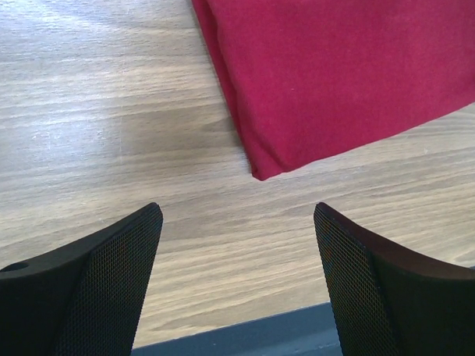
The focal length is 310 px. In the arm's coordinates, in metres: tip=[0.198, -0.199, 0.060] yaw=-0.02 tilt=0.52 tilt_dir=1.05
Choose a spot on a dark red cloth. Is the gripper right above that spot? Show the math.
Dark red cloth: at (330, 67)
Spot straight below the gripper: (218, 165)
Offset right in the picture ≈ 0.068 m
Offset up in the picture ≈ 0.058 m
Picture right, in the arm's axes = (cos(yaw), sin(yaw)) = (cos(-0.02), sin(-0.02)) = (1.000, -0.020)
Picture up, in the arm's axes = (-sin(yaw), cos(yaw)) = (0.020, 1.000)
Move = offset right · picture right + offset up · picture up = 0.068 · (1.000, -0.020) + 0.058 · (0.020, 1.000) = (0.069, 0.057) m
New position = tip + move = (0.198, -0.199) + (0.069, 0.057) = (0.267, -0.142) m
Length of the move = √(0.069² + 0.057²) = 0.089 m
Lined up (within 0.02 m)? 0.089 ≥ 0.02, so no
